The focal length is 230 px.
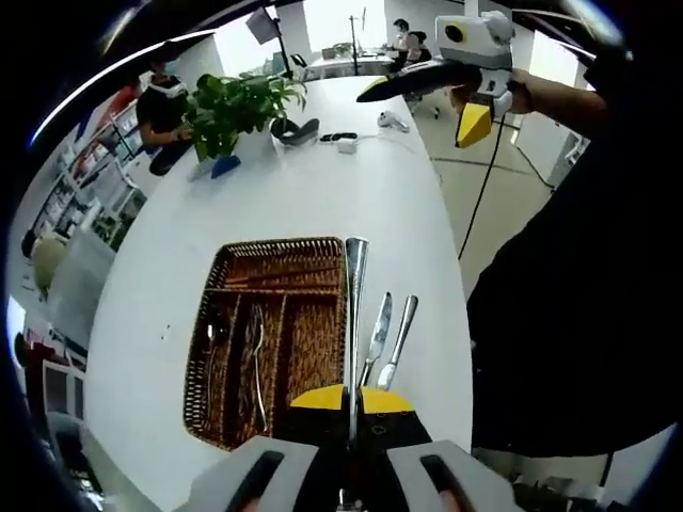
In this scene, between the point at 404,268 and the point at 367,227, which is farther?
the point at 367,227

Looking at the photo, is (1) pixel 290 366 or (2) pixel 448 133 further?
(2) pixel 448 133

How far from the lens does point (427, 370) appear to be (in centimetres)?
29.9

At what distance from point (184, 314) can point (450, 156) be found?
7.000 ft

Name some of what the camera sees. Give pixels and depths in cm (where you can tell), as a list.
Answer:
- brown wicker tray (310,320): 34.4 cm
- potted plant (240,107): 40.2 cm
- cable (339,137)
- spoon (215,331): 33.7 cm
- long silver utensil (353,320)
- white table (320,192): 49.1 cm

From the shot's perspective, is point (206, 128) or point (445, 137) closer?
point (206, 128)

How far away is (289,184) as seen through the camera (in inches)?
20.57

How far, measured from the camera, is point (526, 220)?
4.278 feet

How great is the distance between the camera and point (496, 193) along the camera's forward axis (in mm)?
1438

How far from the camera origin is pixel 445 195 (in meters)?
1.451

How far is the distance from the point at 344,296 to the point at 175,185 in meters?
0.892

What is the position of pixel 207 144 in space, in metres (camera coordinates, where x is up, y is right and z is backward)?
(0.374, -0.415, -0.454)

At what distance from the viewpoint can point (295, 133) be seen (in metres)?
0.567

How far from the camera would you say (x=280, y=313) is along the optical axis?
350 mm

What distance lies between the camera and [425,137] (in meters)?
1.858

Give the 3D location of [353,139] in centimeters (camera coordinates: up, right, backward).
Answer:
(41.5, -0.2, -59.0)

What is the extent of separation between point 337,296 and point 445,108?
10.866 feet

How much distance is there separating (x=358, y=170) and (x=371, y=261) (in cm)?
27.6
